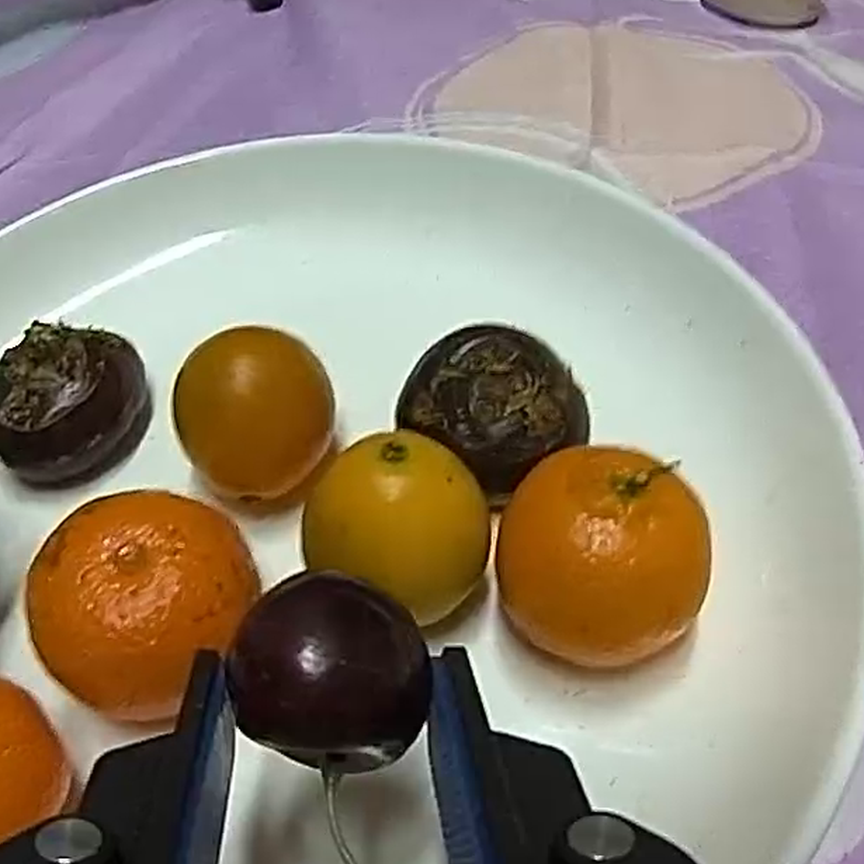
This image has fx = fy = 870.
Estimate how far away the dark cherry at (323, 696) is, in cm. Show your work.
Real span ≈ 2.5 cm
Edges: (300, 758), (365, 584)
Span in pixels = √((365 − 300)² + (758 − 584)²) = 186 px
Depth = focal length × real span / span in pixels = 870 × 2.5 / 186 = 11.7 cm
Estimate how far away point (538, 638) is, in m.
0.151
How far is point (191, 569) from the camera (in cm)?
14.9
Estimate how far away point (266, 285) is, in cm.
24.4
